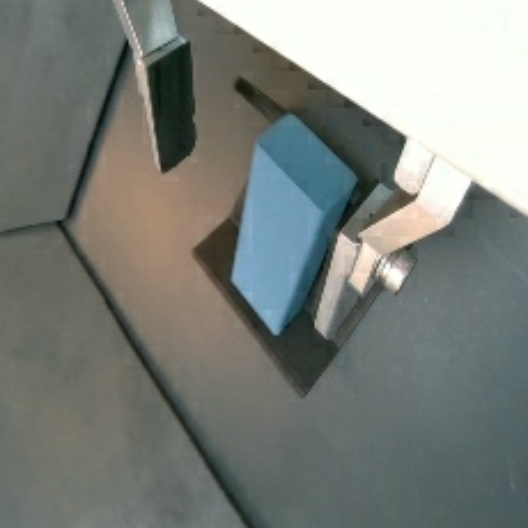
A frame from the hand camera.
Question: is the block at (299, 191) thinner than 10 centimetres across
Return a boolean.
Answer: true

